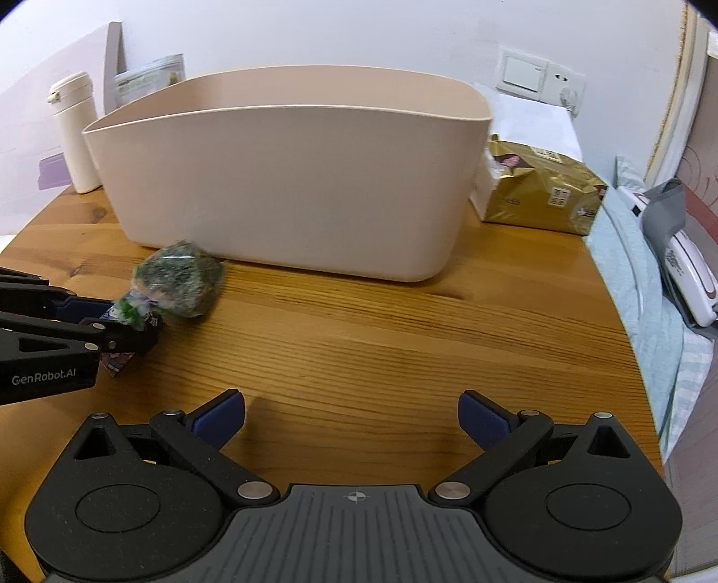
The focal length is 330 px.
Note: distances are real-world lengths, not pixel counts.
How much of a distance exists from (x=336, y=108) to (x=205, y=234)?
0.129m

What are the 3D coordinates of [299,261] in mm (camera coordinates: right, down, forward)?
(-36, -35, 213)

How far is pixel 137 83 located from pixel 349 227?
46.3cm

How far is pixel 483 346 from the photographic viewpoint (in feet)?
0.635

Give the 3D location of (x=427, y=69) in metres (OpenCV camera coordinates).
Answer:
(0.126, -0.433, 0.464)

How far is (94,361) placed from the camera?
11.9 cm

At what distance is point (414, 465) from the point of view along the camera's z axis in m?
0.145

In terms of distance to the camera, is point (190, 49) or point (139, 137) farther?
point (190, 49)

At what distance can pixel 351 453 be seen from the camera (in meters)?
0.149

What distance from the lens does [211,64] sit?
48.2 centimetres

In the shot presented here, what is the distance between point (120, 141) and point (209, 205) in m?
0.080

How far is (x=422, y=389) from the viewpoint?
17.4 cm

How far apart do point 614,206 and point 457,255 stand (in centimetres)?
27.7

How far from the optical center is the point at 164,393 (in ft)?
0.535

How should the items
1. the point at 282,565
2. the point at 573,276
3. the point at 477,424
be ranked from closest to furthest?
the point at 282,565
the point at 477,424
the point at 573,276

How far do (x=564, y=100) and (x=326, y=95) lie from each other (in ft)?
1.531

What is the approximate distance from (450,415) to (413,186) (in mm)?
118

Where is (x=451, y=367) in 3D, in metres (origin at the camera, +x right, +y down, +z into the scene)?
(0.054, 0.029, 0.184)

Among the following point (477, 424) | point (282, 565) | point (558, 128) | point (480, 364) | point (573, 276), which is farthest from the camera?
point (558, 128)

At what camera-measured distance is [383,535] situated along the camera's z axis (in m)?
0.046

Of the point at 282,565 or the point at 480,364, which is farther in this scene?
the point at 480,364

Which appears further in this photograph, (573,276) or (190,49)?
(190,49)

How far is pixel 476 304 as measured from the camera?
218 mm
